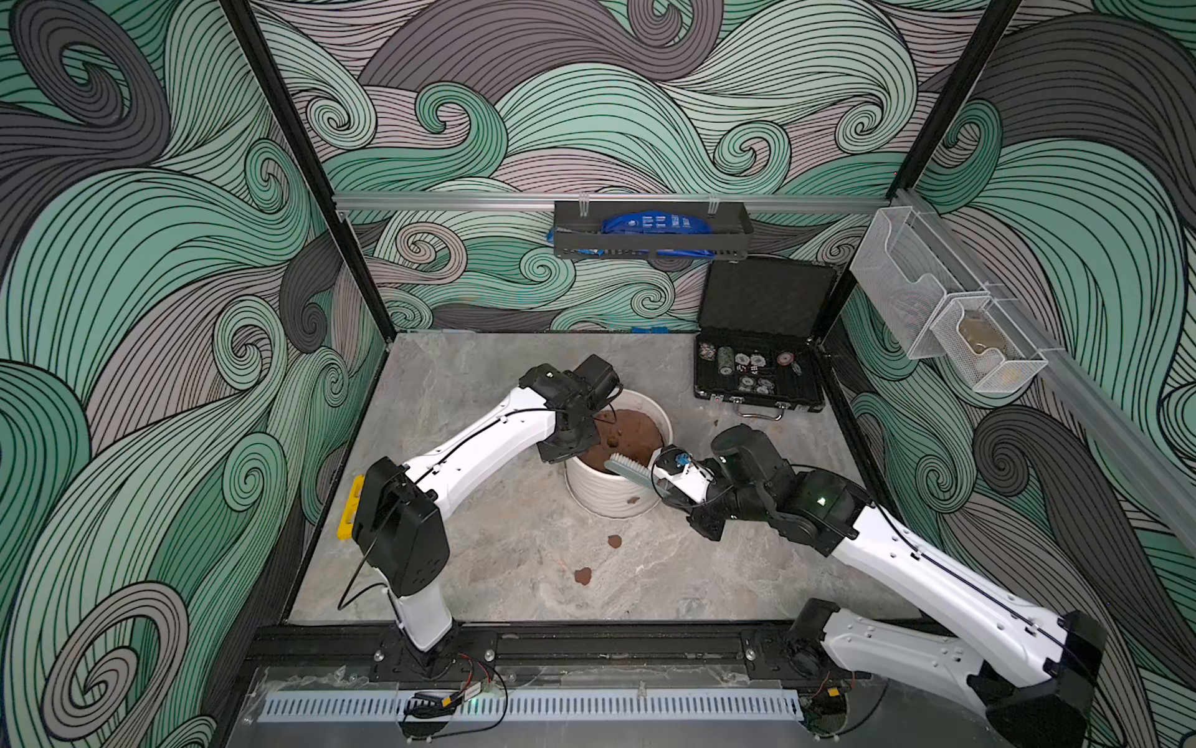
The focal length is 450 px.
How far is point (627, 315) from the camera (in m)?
1.238
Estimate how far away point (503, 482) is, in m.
0.948
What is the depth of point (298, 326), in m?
0.886
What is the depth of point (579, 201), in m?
0.944
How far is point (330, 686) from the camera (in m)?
0.717
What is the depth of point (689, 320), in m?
1.238
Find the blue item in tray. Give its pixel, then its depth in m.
(669, 222), 0.940 m
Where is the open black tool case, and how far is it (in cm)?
(757, 353), 117.7 cm
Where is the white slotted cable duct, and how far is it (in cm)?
(274, 704), 70.6 cm
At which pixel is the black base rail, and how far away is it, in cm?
(686, 652), 75.9 cm
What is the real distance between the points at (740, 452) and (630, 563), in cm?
41.4
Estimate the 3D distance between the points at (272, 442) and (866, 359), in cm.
127.2
